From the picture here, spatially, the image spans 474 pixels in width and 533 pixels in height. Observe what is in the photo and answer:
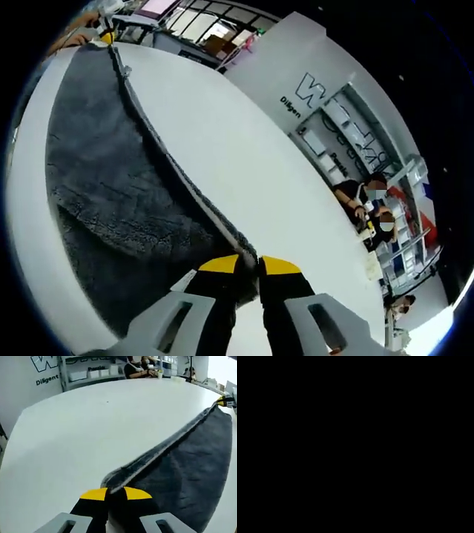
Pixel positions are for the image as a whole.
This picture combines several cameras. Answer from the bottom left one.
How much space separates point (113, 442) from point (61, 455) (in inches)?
4.90

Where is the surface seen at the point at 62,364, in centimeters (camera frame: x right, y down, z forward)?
(-118.9, -170.5, 163.2)

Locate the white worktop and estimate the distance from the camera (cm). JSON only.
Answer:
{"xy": [92, 429], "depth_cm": 29.4}

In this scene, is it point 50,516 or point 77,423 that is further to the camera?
point 77,423

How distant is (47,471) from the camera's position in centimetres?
18.7

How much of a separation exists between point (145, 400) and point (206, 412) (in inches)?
12.24

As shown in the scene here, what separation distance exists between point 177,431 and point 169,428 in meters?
0.02

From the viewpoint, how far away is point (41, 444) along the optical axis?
0.828 feet

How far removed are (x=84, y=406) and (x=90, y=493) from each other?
437mm

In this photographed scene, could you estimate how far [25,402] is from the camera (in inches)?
62.16

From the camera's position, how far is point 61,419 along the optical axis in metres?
0.36

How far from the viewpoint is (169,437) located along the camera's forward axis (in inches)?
9.80

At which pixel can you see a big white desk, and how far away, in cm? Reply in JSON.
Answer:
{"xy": [101, 425], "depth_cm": 30.9}

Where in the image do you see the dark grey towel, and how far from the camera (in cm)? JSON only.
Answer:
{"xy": [190, 461], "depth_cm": 18.4}

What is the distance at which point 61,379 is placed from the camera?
1.91m

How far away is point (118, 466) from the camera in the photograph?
198 mm

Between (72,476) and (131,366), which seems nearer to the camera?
(72,476)

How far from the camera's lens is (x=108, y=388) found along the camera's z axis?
28.77 inches

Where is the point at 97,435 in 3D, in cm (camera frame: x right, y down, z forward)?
(-5.4, -2.3, 27.4)

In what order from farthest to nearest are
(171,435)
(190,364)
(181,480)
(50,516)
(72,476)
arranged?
(190,364) → (171,435) → (72,476) → (181,480) → (50,516)
